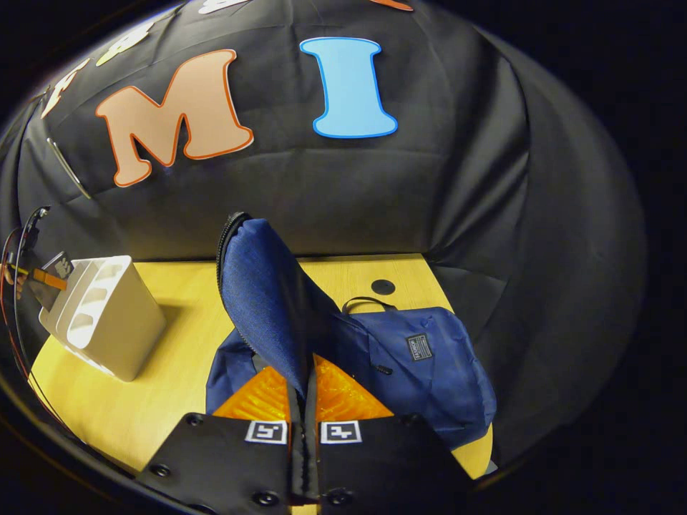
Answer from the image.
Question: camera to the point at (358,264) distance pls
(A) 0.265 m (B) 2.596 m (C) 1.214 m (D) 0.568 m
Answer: (D) 0.568 m

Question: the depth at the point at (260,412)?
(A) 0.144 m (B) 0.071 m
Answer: (B) 0.071 m

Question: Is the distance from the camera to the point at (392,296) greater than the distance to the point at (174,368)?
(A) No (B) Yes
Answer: (B) Yes

